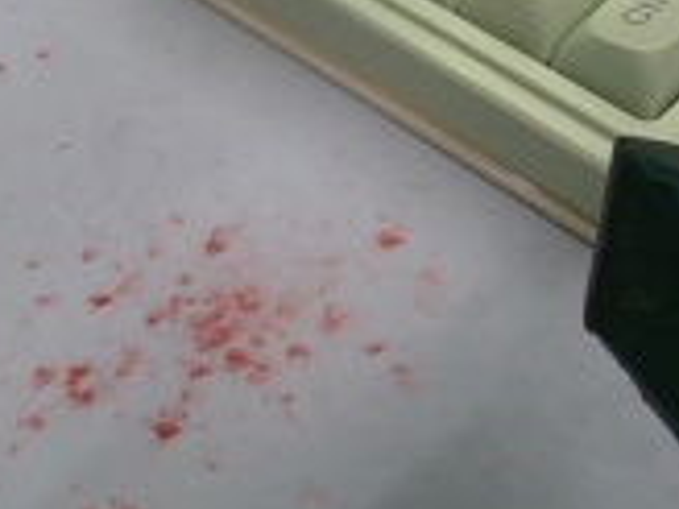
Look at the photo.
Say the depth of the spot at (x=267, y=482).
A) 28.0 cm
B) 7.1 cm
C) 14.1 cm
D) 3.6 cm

C)

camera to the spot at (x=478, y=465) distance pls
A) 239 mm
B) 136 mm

B)

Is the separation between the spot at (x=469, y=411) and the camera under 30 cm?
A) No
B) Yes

B)

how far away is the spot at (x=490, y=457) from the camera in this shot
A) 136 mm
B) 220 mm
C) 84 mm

A)

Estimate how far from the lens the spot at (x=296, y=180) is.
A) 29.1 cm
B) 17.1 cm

B)

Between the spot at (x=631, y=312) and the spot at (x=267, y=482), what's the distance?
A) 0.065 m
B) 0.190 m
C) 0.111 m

A)

